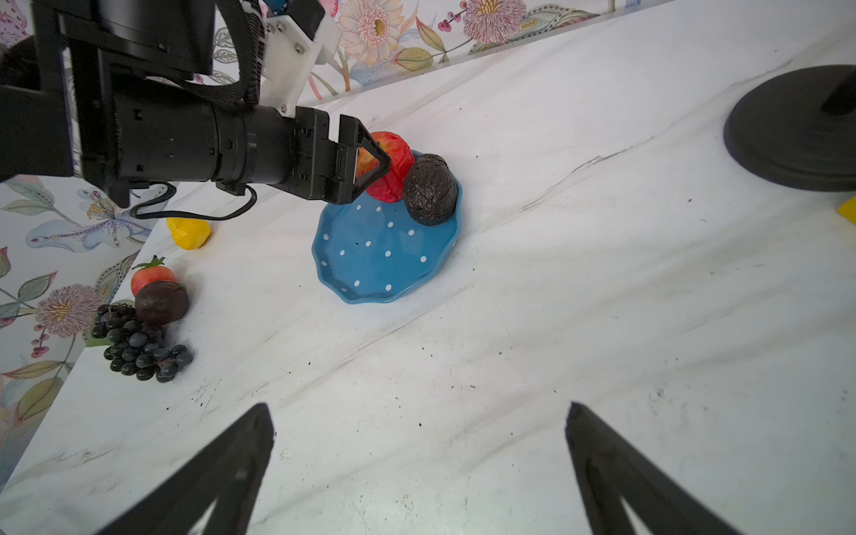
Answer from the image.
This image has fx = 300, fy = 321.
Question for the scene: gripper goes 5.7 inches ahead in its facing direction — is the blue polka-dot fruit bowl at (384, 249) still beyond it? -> yep
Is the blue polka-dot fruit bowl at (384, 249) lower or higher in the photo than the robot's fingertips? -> higher
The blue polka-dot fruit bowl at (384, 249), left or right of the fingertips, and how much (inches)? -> left 1.7 inches
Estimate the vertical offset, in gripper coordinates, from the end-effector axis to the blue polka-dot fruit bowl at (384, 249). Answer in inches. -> down 2.5 inches
